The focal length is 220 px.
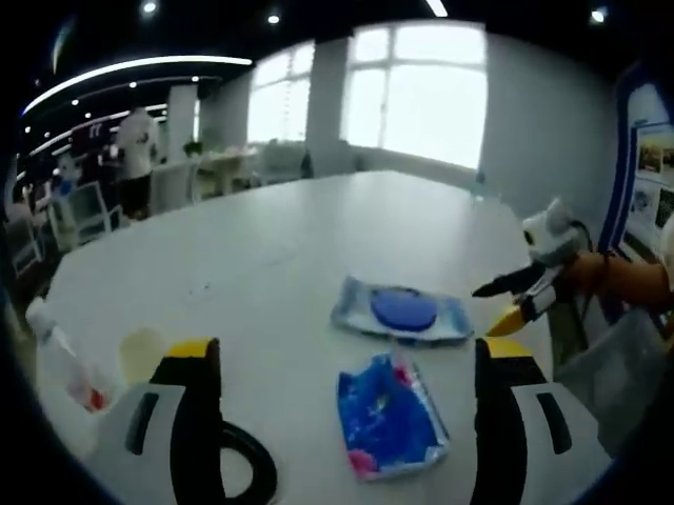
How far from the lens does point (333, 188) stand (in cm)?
107.3

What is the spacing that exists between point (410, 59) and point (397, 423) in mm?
2836

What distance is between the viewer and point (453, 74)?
156.7cm

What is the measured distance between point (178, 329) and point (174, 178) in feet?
4.410

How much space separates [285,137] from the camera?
3.213 metres

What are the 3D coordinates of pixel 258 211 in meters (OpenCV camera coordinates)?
(-0.291, -0.116, 0.700)

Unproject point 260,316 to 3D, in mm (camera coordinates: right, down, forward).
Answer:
(-128, 104, 307)

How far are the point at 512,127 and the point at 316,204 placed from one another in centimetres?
200.9

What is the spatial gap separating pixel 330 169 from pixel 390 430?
150.1cm

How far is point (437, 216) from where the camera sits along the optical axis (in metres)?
0.839

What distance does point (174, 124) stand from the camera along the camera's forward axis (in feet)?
11.199

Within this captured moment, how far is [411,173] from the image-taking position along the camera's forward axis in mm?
2283

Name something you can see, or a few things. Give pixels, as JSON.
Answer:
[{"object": "clear plastic bottle", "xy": [58, 363]}]

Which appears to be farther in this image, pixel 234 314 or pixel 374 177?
pixel 374 177

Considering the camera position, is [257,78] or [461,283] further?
[257,78]

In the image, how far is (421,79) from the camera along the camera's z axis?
5.886 feet

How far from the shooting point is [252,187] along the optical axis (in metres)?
2.306

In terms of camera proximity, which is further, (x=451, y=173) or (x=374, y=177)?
(x=451, y=173)
